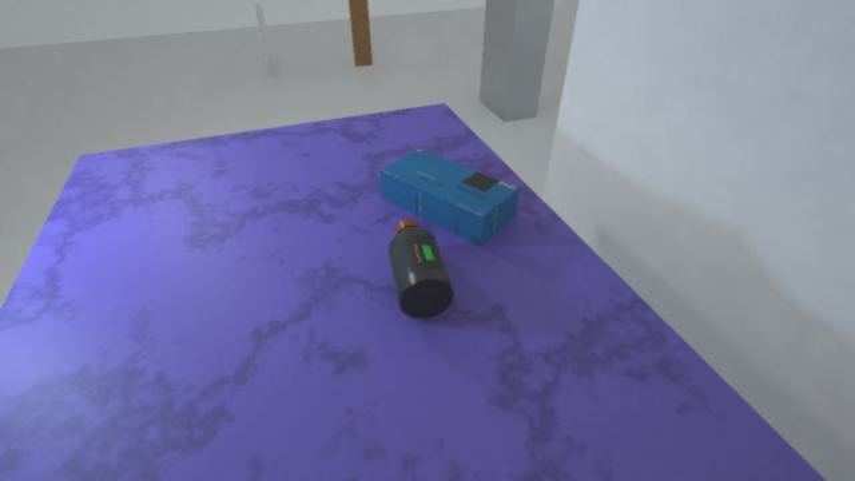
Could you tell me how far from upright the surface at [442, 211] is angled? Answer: 0 deg
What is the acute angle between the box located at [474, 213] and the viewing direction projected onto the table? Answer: 49 deg
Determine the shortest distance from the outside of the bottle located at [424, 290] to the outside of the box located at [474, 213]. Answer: 4.5 cm
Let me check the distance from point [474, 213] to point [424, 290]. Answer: 13.7 cm
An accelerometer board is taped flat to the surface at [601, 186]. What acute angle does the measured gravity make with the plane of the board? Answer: 0 deg
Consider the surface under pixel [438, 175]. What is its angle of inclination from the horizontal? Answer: 0 deg
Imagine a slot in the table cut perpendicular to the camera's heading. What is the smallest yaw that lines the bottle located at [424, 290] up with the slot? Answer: 79 deg
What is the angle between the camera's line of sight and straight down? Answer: 51 deg
